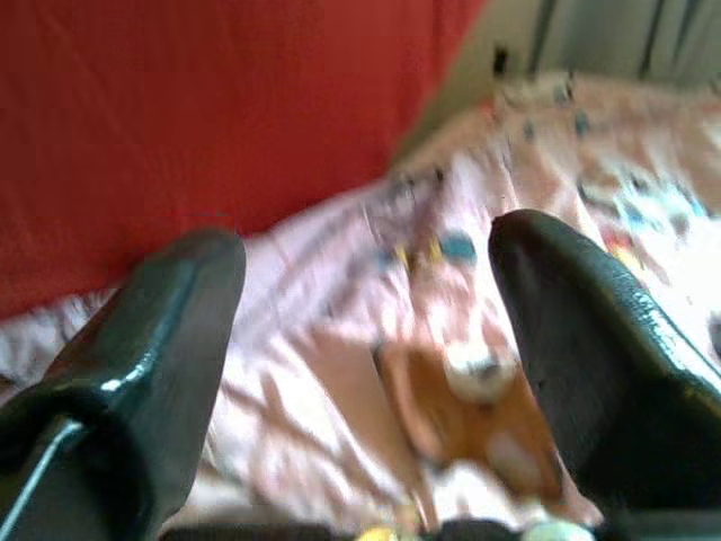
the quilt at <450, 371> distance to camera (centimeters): 37.7
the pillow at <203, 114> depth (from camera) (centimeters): 37.3
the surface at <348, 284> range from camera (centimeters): 55.3
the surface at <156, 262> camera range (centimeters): 7.4
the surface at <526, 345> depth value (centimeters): 8.7
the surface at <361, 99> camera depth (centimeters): 51.8
